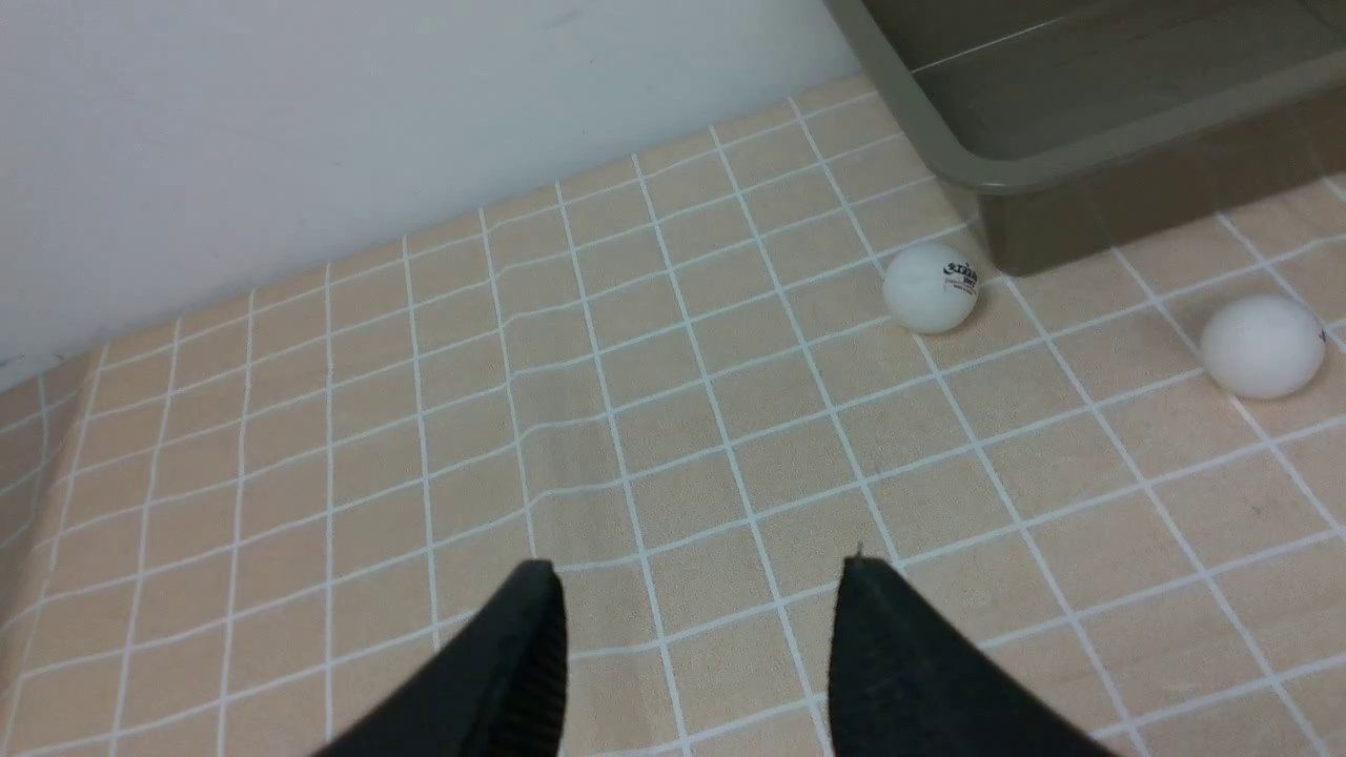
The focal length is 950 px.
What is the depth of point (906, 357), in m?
0.416
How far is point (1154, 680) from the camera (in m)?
0.314
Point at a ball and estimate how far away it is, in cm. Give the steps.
Location: (1264, 338)
Edges: (1262, 295), (1262, 399)
Size in the image = 399 − 295 = 104 px
Physical size ≈ 3.8 cm
Distance from the camera = focal length × physical size / size in the image = 950 × 3.8 / 104 = 34.7 cm
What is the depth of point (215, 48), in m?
0.467
